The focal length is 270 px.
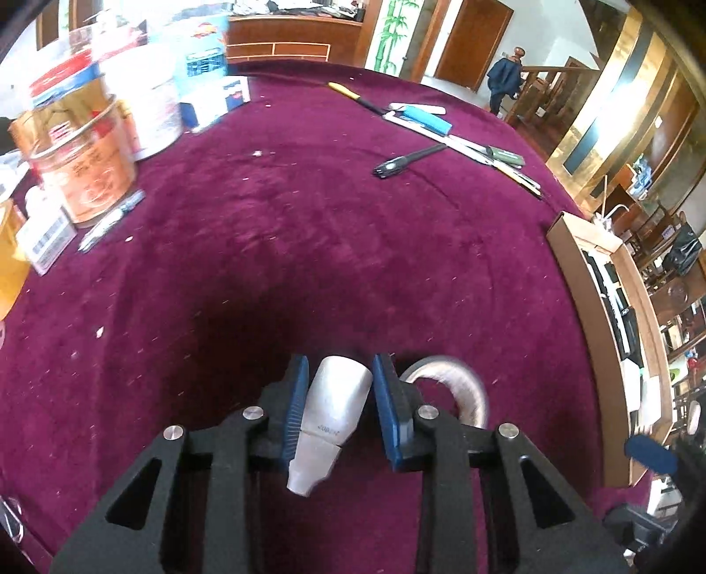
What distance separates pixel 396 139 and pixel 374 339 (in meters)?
0.240

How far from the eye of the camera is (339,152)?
0.234 meters

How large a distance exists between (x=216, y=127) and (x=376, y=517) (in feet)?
1.125

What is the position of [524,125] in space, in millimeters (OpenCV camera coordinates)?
(2133, -1888, 2138)

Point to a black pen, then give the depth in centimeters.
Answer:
[408, 160], 24.1 centimeters

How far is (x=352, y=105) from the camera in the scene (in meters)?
0.305

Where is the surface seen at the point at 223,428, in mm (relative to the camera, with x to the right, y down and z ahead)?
(-34, 41, 67)

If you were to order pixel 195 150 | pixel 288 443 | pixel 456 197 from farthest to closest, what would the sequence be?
pixel 456 197, pixel 195 150, pixel 288 443

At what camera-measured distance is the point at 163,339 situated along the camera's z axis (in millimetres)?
124

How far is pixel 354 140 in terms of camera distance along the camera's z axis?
252 millimetres

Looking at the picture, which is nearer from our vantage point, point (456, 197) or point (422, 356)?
point (422, 356)

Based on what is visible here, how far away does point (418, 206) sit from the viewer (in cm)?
21.5

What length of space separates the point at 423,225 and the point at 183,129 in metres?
0.259

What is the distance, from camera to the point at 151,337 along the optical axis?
123 mm

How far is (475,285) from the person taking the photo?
0.606ft

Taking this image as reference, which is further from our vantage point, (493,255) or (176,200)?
(493,255)

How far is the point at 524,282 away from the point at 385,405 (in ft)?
0.633

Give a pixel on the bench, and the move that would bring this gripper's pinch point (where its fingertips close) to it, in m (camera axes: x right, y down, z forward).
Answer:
(309, 247), offset (-0.018, -0.062, 0.041)

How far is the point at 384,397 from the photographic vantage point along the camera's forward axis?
8.9 centimetres
